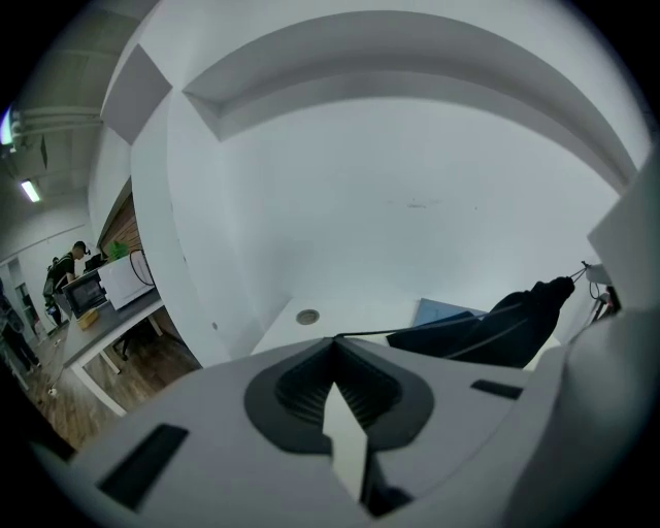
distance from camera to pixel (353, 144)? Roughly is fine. 30 centimetres
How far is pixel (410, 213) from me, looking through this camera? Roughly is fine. 34 centimetres
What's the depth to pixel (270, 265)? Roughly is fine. 48 centimetres
